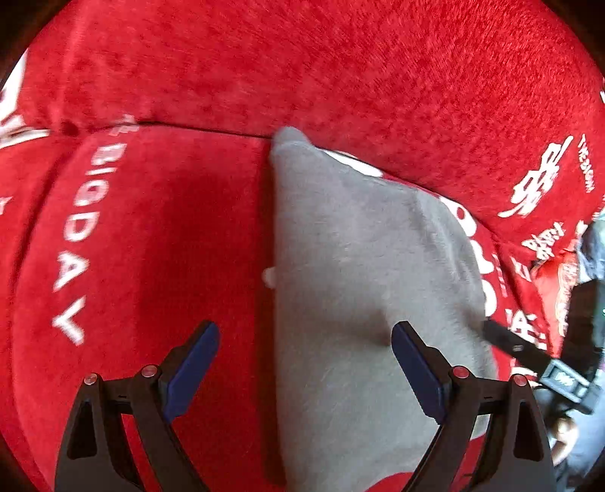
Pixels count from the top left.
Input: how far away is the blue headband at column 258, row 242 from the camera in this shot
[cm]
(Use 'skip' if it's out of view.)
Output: skip
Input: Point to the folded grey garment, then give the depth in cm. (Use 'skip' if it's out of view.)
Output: column 363, row 273, 14.5 cm
